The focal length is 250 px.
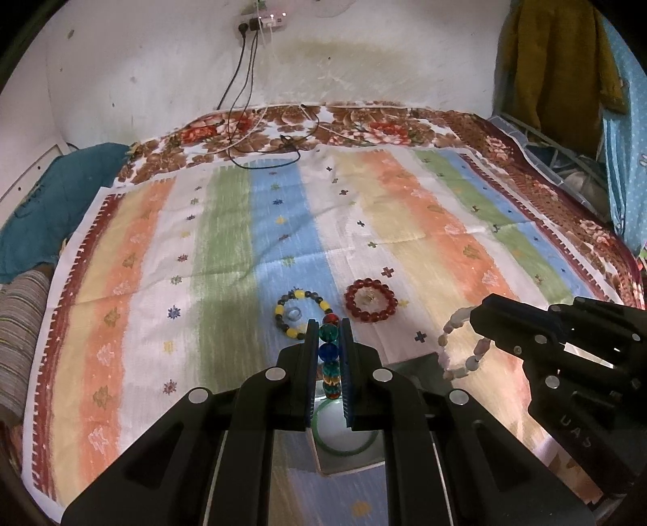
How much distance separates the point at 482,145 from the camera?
818 millimetres

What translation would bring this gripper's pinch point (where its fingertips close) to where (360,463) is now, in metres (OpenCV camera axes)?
(0.034, 0.171, 0.068)

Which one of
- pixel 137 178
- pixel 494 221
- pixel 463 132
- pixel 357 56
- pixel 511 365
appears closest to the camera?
pixel 511 365

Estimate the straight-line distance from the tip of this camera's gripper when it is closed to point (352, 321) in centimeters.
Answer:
19.7

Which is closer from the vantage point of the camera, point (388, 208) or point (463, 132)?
point (388, 208)

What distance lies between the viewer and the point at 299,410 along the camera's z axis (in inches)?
2.59

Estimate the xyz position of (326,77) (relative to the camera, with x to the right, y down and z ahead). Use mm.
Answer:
(-3, -721, 745)

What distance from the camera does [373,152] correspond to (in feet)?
2.243

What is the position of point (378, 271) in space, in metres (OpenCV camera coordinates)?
(0.078, 0.007, 0.378)

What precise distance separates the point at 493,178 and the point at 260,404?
0.935m

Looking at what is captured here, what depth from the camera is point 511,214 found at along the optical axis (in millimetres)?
537

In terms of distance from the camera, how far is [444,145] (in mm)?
779

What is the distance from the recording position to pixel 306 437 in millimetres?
217

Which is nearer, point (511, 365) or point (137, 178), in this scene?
point (511, 365)

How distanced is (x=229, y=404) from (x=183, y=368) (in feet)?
0.834

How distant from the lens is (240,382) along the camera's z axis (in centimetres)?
25.5

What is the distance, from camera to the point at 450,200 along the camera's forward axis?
0.545 meters

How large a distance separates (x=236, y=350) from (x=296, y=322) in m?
0.087

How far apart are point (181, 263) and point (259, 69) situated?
763mm

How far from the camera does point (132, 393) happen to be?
217 millimetres

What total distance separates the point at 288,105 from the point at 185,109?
403 mm

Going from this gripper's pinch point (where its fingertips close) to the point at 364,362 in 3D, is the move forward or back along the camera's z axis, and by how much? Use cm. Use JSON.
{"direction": "back", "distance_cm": 4.2}

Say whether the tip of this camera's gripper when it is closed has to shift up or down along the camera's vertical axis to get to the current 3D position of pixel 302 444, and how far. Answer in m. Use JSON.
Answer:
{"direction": "down", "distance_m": 0.152}

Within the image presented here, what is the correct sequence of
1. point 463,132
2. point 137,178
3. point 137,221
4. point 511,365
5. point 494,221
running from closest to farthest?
point 511,365
point 137,221
point 494,221
point 137,178
point 463,132

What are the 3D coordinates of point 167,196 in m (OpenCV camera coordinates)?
(-0.401, -0.175, 0.510)

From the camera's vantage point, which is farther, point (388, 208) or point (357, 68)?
point (357, 68)

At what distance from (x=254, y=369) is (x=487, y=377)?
0.299 meters
